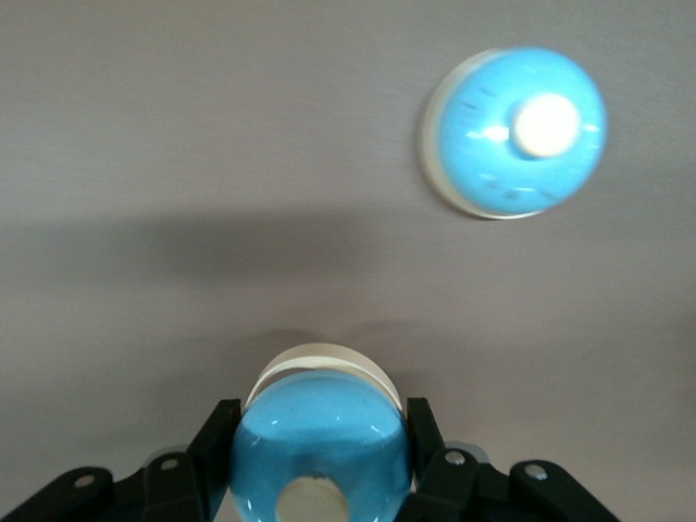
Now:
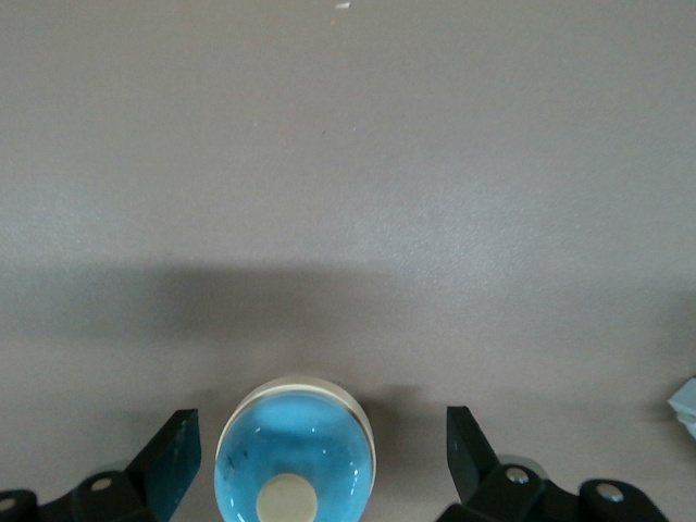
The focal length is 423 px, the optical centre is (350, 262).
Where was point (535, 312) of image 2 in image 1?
out of view
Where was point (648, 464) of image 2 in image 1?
out of view
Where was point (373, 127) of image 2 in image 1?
out of view
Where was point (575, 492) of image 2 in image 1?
on the gripper
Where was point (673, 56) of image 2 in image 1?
out of view
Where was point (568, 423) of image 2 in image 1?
out of view
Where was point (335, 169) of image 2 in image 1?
out of view
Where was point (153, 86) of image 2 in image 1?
out of view
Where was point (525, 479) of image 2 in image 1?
on the gripper
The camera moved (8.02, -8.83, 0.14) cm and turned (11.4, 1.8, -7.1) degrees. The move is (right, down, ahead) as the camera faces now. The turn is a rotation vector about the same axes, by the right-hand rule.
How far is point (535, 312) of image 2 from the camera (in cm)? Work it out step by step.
Same point in image 1: out of view, so can't triangulate
Estimated depth ≈ 18.0 cm
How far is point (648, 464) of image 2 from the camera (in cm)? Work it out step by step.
Same point in image 1: out of view, so can't triangulate
Estimated depth ≈ 18.0 cm
